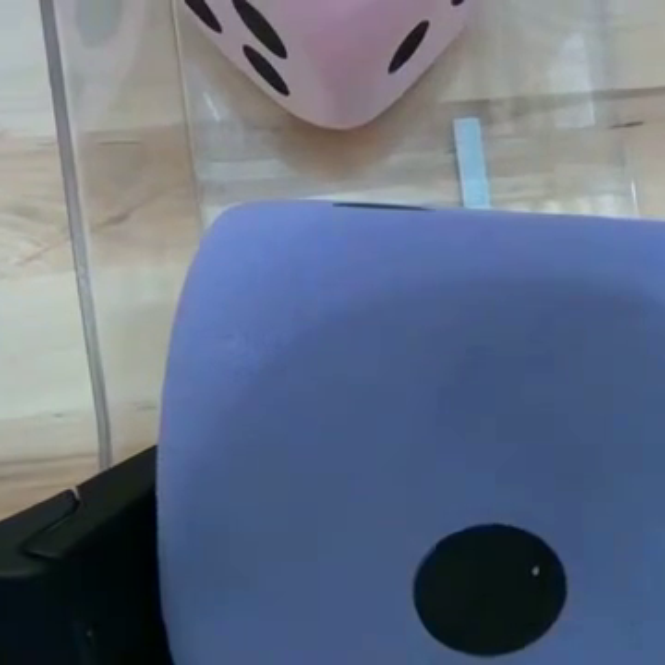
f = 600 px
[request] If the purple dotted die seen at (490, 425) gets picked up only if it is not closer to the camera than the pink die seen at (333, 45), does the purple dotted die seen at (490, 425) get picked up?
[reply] no
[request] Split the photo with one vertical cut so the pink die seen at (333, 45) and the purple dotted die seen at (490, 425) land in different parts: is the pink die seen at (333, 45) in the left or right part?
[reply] left
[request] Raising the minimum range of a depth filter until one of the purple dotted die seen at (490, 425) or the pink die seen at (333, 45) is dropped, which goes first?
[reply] the purple dotted die
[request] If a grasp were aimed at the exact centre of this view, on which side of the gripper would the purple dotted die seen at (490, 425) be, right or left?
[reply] right
